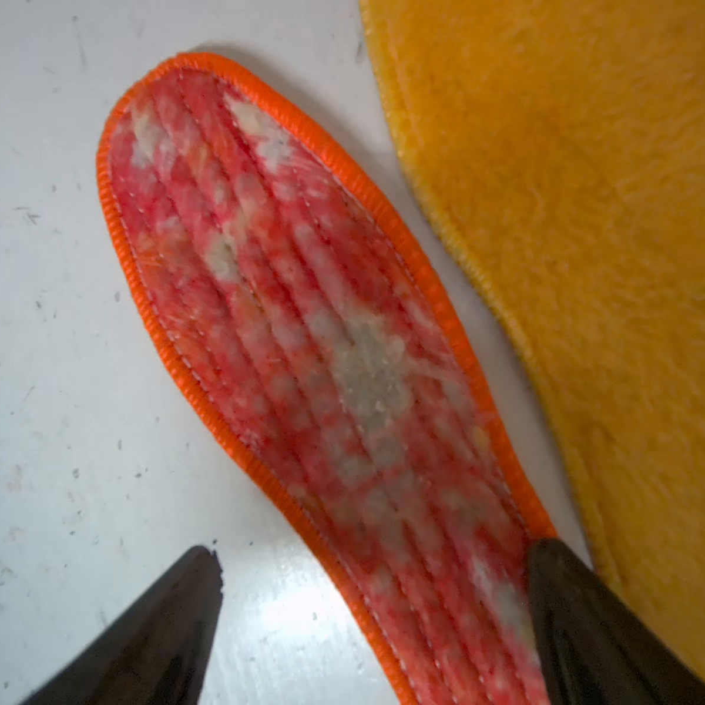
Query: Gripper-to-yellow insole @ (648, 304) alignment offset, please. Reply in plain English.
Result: The offset is 2.4 in to the right and 2.3 in up.
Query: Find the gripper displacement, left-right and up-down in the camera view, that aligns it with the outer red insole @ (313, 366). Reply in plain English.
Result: Move 0.6 in to the left and 1.5 in up to align with the outer red insole @ (313, 366).
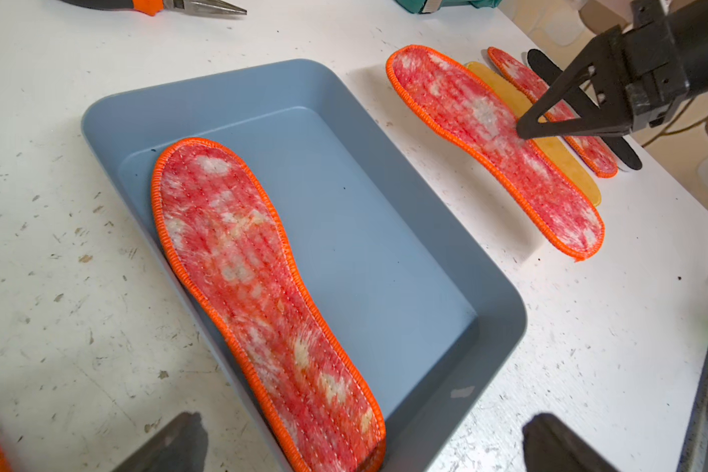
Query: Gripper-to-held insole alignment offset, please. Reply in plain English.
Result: The offset is 4.1 in to the right and 0.8 in up.
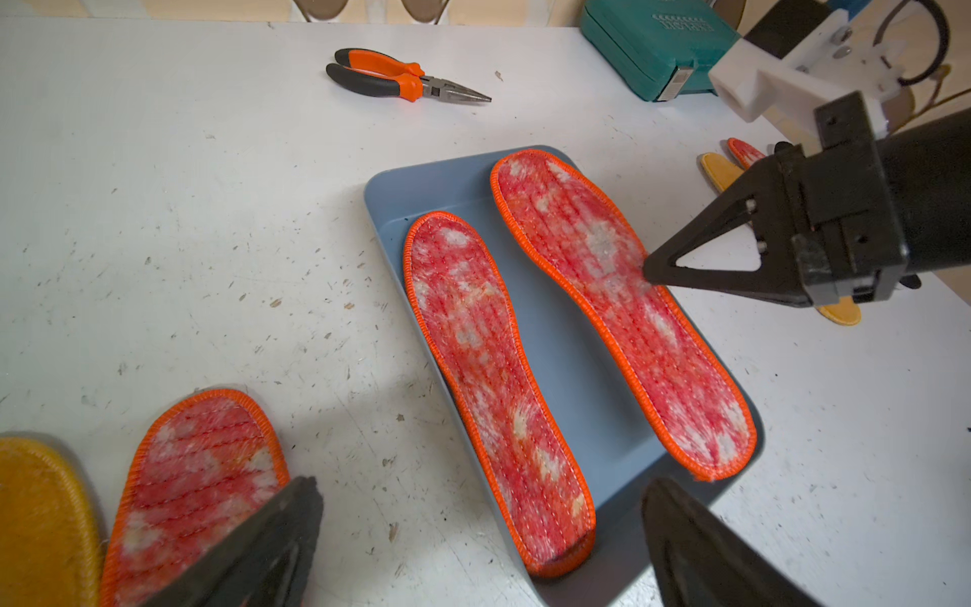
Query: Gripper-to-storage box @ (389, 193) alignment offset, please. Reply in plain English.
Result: The offset is 2.8 in to the left and 1.6 in up.
